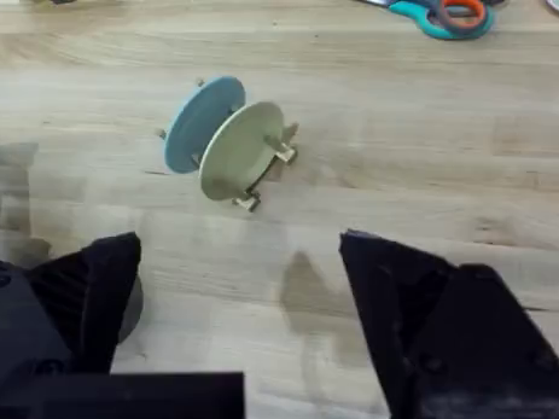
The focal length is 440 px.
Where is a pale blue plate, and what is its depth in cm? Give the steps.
Position in the image: (202, 115)
Edge pixels: (168, 167), (233, 77)
Size in pixels = √((233 − 168)² + (167 − 77)²) = 111 px
Actual size ≈ 10.7 cm
Distance = focal length × actual size ÷ size in pixels = 440 × 10.7 ÷ 111 = 42.4 cm
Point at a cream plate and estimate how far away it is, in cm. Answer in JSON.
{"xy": [242, 147], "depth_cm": 43.8}
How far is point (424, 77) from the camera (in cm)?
47.6
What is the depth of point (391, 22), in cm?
49.4
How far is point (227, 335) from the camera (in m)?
0.481
